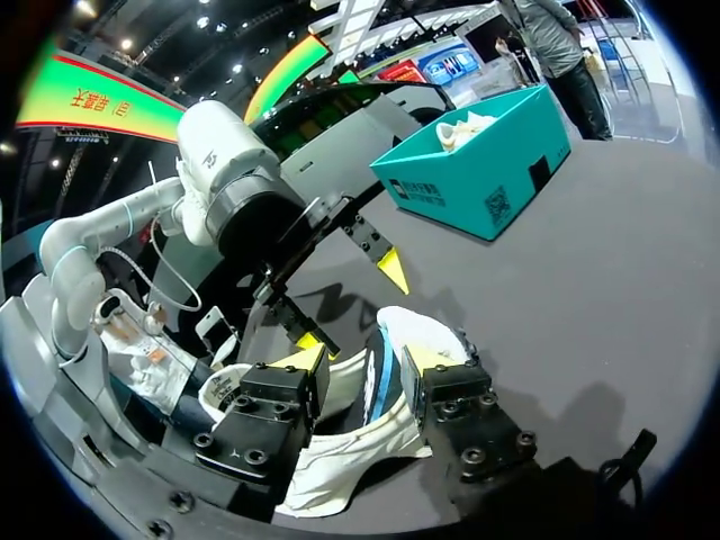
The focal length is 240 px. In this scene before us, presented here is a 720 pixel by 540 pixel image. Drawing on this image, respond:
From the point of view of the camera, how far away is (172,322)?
2.335 meters

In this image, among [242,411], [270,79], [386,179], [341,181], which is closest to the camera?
[242,411]

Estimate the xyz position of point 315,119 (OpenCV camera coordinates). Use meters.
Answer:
(-0.530, -1.575, 2.318)

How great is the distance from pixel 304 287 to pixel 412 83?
9.028 ft

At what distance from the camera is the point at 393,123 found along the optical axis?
695mm

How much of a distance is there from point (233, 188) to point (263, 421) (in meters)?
0.152

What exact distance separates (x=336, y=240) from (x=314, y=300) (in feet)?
0.959

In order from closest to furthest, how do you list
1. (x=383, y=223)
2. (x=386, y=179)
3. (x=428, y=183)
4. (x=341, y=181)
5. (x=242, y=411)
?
(x=242, y=411), (x=428, y=183), (x=386, y=179), (x=383, y=223), (x=341, y=181)

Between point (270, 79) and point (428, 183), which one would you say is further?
point (270, 79)

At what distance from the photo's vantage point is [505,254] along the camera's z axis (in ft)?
0.890

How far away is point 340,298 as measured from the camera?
1.544 feet

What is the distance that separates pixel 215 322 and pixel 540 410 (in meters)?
2.572

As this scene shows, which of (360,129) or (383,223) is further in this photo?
(360,129)

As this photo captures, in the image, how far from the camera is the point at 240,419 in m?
0.061

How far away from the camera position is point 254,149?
211mm

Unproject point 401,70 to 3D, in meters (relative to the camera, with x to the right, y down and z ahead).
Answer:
(1.115, -5.512, 5.265)

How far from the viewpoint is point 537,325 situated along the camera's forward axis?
0.582ft

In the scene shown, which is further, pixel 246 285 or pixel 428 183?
pixel 246 285

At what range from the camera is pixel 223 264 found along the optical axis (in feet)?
7.704

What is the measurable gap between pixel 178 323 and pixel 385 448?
3.375 m

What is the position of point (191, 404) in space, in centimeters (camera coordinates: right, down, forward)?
(-71.8, 60.8, 66.9)

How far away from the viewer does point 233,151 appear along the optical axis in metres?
0.201

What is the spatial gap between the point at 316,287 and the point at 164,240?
9.021 ft
